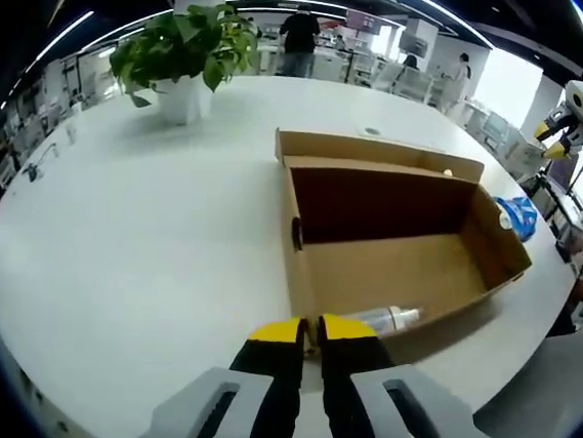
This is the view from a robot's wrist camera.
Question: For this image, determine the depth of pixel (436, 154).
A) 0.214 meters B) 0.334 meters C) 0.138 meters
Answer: B

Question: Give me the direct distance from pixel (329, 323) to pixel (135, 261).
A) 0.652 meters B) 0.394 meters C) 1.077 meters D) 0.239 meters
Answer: D

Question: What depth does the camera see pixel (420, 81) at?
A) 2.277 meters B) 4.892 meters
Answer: A

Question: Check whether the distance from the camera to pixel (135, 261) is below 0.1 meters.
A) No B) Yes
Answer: A

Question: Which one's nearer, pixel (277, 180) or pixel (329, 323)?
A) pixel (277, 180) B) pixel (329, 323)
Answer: B

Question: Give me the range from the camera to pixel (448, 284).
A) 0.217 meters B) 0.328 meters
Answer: A

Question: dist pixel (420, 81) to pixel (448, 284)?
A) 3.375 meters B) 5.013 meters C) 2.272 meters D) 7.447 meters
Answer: A

